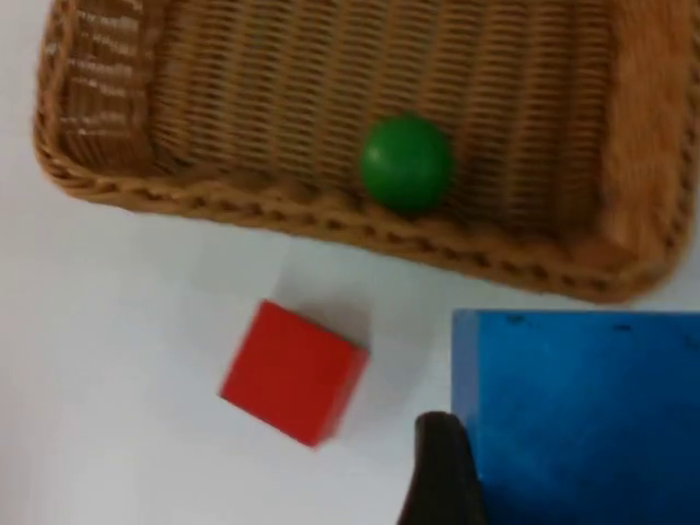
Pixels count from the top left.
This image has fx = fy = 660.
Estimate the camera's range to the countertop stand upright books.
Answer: I can't tell, because I don't see any countertop stand upright books.
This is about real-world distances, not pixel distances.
How much is the distance from pixel x=618, y=345 to pixel x=70, y=115?
Answer: 296 mm
For this image, determine the depth of the ball.
Answer: 297 mm
